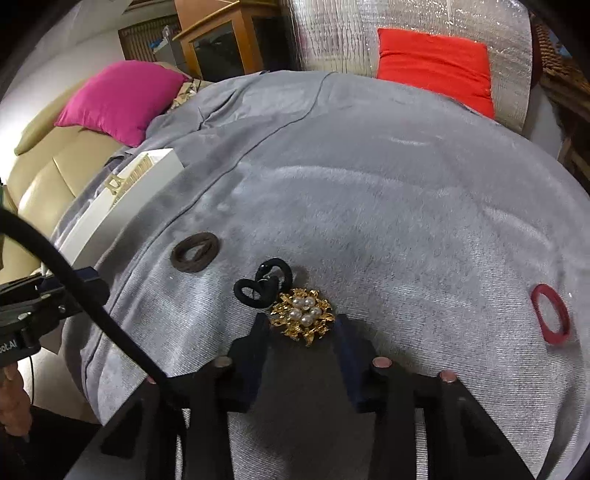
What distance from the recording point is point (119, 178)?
0.26 metres

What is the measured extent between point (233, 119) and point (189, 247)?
0.47 metres

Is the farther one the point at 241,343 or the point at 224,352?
the point at 224,352

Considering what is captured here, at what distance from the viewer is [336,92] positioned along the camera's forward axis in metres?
0.41

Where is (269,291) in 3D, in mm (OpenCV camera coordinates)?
(-18, 19, 136)

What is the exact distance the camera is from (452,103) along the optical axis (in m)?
0.38

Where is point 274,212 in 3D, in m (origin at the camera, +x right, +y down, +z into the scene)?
(-0.022, -0.043, 0.201)

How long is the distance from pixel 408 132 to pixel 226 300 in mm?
334

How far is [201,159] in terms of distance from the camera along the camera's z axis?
0.884ft

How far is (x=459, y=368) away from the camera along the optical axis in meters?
0.09

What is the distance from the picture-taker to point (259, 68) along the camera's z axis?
0.67m

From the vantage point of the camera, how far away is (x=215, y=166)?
277mm

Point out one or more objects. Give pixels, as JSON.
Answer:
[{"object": "red ring", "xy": [550, 314]}, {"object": "black hair tie", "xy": [264, 283]}]

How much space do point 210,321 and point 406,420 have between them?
0.426 feet

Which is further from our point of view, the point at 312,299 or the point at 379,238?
the point at 379,238

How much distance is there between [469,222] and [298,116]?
392 mm

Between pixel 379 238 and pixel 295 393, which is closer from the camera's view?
pixel 295 393

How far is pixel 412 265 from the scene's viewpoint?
0.14 m
